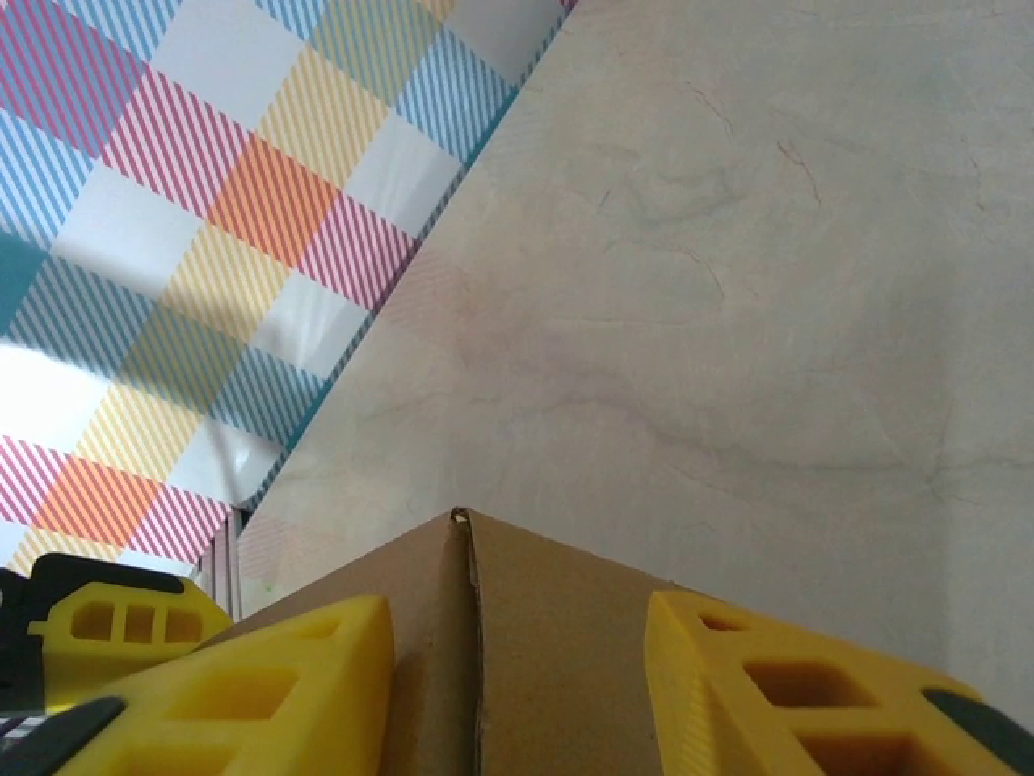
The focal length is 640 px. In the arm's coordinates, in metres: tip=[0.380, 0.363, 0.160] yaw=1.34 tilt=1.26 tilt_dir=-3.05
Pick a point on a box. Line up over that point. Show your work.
Box: pixel (522, 678)
Going straight down, the gripper lands at: (523, 630)
Error right in the picture ≈ -0.001 m
Error up in the picture ≈ -0.006 m
Picture right, in the arm's axes = (cos(yaw), sin(yaw)) = (cos(1.34), sin(1.34)) = (0.229, 0.973)
Picture up, in the arm's axes = (-sin(yaw), cos(yaw)) = (-0.973, 0.229)
Move = error right × picture right + error up × picture up = -0.001 × (0.229, 0.973) + (-0.006) × (-0.973, 0.229) = (0.006, -0.002) m
New position = tip + move = (0.380, 0.363) + (0.006, -0.002) = (0.386, 0.361) m
Length of the move = √(0.006² + (-0.002)²) = 0.006 m
Already lined up (within 0.02 m)? 0.006 < 0.02, so yes
